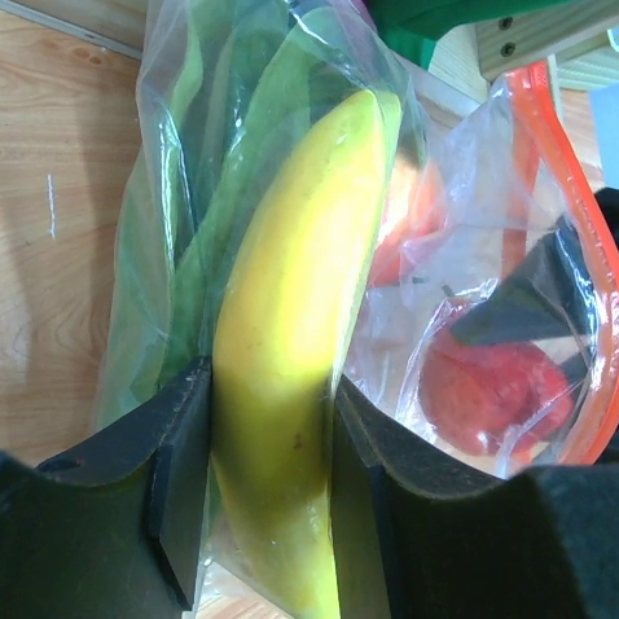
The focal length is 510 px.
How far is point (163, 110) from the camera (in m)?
0.147
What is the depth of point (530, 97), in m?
0.191
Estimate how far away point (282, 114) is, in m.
0.144
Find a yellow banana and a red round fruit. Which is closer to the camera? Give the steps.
Yellow banana: pixel (295, 282), depth ~ 12.3 cm
Red round fruit: pixel (496, 386), depth ~ 19.5 cm
Comparison: 12.3 < 19.5
Closer: yellow banana
